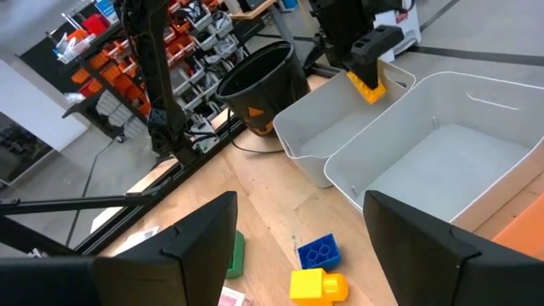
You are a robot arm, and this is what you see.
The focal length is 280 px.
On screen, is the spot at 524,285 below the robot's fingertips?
Yes.
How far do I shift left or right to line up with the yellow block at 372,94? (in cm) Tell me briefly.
14.4 cm to the right or so.
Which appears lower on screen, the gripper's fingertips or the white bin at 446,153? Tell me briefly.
The gripper's fingertips are lower in the image.
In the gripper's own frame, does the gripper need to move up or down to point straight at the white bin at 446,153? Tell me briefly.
Shift down.
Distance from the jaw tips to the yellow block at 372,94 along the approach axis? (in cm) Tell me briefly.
Close to 34.0 cm.
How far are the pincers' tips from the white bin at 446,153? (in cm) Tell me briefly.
Roughly 31.1 cm.
